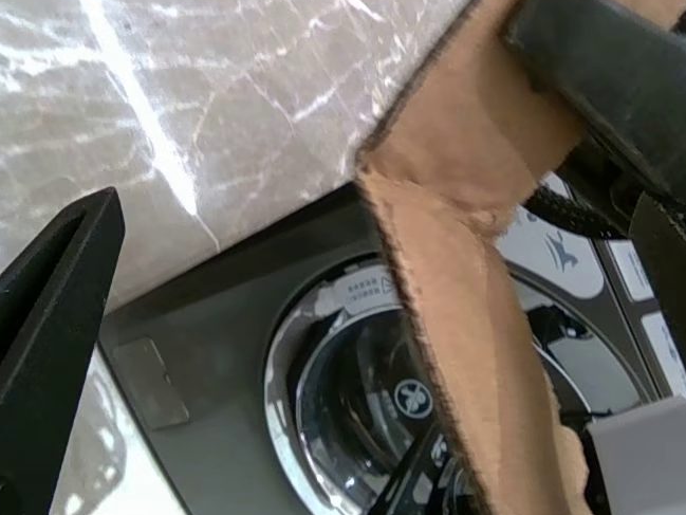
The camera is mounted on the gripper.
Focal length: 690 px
Which object has the greater depth, pixel (x=404, y=20) or pixel (x=235, y=179)?
Answer:
pixel (x=404, y=20)
Which object has the greater depth, pixel (x=264, y=74) or pixel (x=180, y=130)?
Answer:
pixel (x=264, y=74)
Which object has the greater depth, pixel (x=47, y=154) or pixel (x=263, y=173)?
Answer:
pixel (x=263, y=173)
What's the camera depth reading for pixel (x=325, y=144)? [inches] A rough figure will do.
Answer:
16
how far is pixel (x=263, y=173) from pixel (x=264, y=74) in real life
[inches] A rough figure will do.
Answer:
3
Please determine how far apart pixel (x=325, y=144) and pixel (x=235, y=179) are. [inches] A rough figure will do.
Answer:
4
